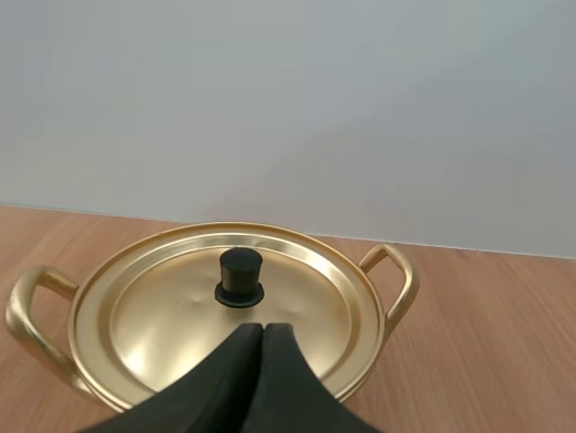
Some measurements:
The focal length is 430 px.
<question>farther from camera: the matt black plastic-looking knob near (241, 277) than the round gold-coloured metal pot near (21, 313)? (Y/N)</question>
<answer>Y</answer>
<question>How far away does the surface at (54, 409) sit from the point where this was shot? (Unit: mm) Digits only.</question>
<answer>249</answer>
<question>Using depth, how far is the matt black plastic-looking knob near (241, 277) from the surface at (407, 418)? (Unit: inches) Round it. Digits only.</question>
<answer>6</answer>
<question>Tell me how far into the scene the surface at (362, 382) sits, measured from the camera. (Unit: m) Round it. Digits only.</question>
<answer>0.20</answer>
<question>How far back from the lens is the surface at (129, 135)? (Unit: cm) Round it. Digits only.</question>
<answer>41</answer>
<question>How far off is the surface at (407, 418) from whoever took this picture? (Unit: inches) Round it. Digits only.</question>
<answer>10</answer>
